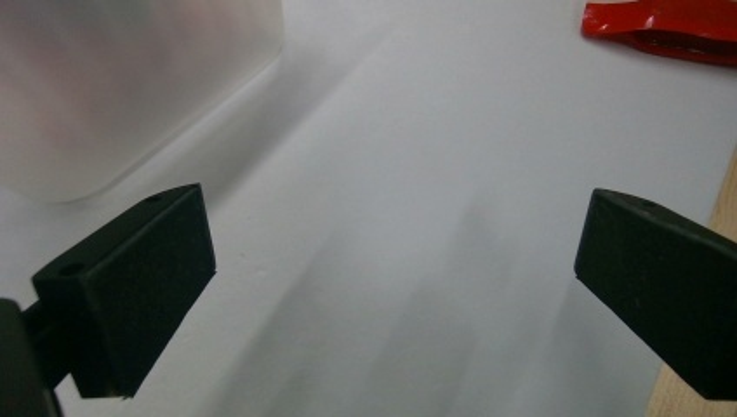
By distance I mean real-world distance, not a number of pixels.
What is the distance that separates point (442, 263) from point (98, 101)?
0.422ft

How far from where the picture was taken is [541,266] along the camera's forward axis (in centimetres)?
13.2

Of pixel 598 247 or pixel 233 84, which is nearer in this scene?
pixel 598 247

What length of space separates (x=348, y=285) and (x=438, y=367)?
39mm

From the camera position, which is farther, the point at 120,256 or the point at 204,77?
the point at 204,77

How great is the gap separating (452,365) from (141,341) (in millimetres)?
87

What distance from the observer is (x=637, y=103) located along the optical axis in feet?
0.551

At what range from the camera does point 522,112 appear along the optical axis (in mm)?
167

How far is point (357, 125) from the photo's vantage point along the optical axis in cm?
16.5

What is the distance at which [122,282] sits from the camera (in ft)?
0.206

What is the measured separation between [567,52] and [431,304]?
0.479ft

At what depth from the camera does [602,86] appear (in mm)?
174

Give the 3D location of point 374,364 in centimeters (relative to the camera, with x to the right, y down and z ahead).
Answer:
(0.2, 4.9, 11.8)

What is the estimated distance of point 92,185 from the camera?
14.6 cm

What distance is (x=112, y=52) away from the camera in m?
0.119

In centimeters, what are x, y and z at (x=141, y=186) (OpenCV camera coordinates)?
(-9.2, -0.9, 15.3)

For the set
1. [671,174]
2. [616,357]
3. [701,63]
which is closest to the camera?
[616,357]
